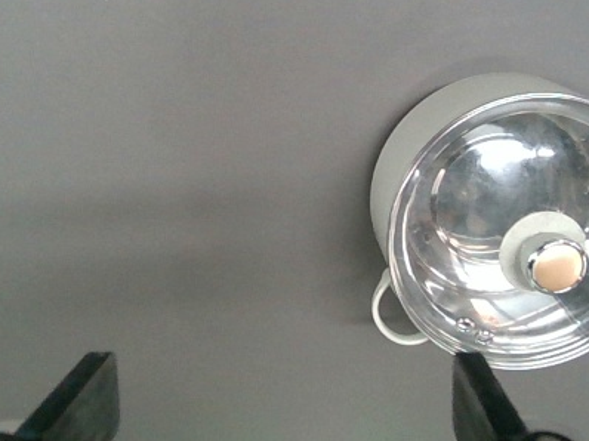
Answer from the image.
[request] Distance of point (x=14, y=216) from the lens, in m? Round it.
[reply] 0.62 meters
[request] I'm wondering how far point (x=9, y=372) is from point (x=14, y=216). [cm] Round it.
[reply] 19 centimeters
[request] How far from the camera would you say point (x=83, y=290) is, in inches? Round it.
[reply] 26 inches
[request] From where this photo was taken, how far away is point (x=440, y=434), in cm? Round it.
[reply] 71 centimeters
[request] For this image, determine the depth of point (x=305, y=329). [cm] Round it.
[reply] 66 centimeters
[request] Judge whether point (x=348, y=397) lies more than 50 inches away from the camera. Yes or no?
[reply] no
